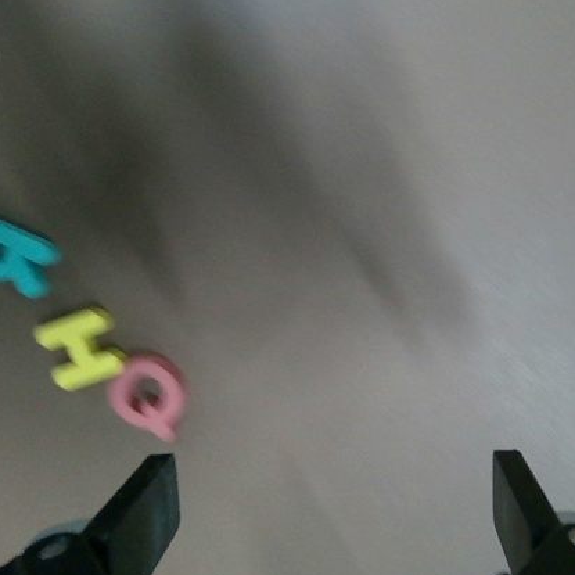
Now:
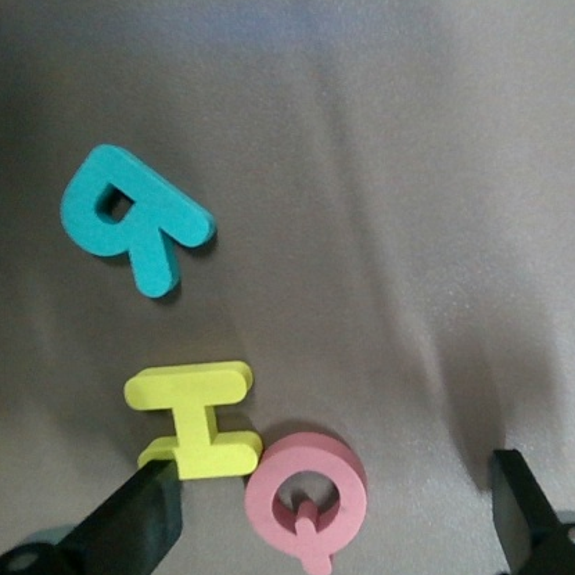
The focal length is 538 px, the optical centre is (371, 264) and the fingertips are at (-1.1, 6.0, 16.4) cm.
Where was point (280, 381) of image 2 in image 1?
[127, 321]
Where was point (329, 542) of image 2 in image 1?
[166, 418]
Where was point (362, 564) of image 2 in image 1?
[198, 433]
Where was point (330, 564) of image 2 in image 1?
[173, 433]
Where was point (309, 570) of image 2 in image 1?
[161, 436]
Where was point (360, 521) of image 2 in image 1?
[181, 405]
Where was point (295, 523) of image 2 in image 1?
[141, 407]
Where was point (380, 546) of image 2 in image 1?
[211, 422]
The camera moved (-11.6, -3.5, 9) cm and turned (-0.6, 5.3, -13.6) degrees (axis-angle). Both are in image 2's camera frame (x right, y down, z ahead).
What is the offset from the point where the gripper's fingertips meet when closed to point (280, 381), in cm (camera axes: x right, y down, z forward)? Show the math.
In image 1: (127, 321)
Lens distortion: small
With the camera's turn undone = (127, 321) rotated by (0.6, -5.3, 13.6) degrees = (58, 250)
Disparity in x = 58 - 280 = -222 px
Pixels from centre = 58 - 371 = -313 px
Depth = (focal length * move right - pixels from centre * move ahead) / disparity = (538 * (-11.6) - (-313) * 9) / (-222) = (-6240.8 - (-2817)) / (-222) = -3423.8 / (-222) = 15.4 cm
Right of the camera = (x - centre x) * depth / focal length = (280 - 371) * 15.4 / 538 = -2.6 cm
Down from the camera = (y - centre y) * depth / focal length = (381 - 264) * 15.4 / 538 = 3.3 cm
Offset = (right, down, depth) - fingertips = (-2.6, 3.3, 15.4) - (-1.1, 6.0, 16.4) = (-1.5, -2.7, -1.0) cm
Is that point where the fingertips would close? no
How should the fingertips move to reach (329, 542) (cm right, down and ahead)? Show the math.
In image 1: (166, 418)
Lens distortion: small
With the camera's turn undone = (166, 418) rotated by (0.6, -5.3, 13.6) degrees = (76, 358)
Disparity in x = 76 - 329 = -253 px
Pixels from centre = 76 - 371 = -295 px
Depth = (focal length * move right - pixels from centre * move ahead) / disparity = (538 * (-11.6) - (-295) * 9) / (-253) = (-6240.8 - (-2655)) / (-253) = -3585.8 / (-253) = 14.2 cm
Right of the camera = (x - centre x) * depth / focal length = (329 - 371) * 14.2 / 538 = -1.1 cm
Down from the camera = (y - centre y) * depth / focal length = (542 - 264) * 14.2 / 538 = 7.3 cm
Offset = (right, down, depth) - fingertips = (-1.1, 7.3, 14.2) - (-1.1, 6.0, 16.4) = (0.0, 1.3, -2.2) cm
Is that point where the fingertips would close? maybe
